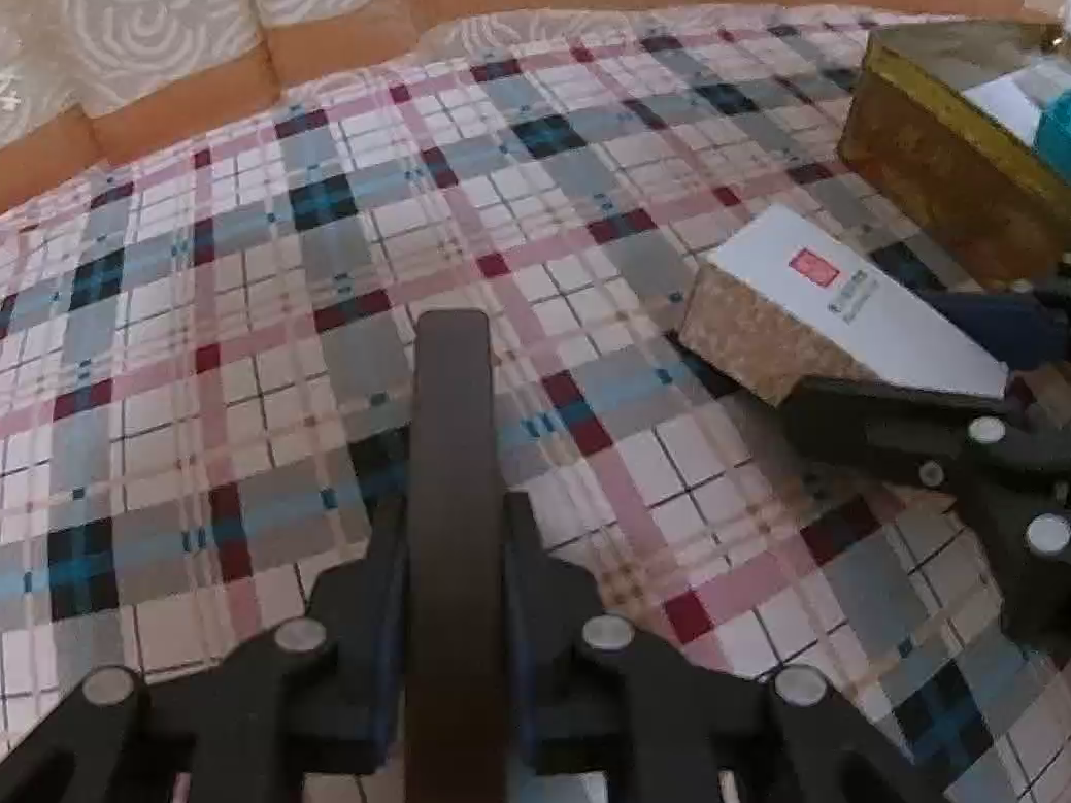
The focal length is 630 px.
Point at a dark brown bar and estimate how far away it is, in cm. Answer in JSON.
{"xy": [456, 733], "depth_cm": 8.8}
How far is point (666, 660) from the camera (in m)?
0.073
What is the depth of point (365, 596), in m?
0.091
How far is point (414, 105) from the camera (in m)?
0.240
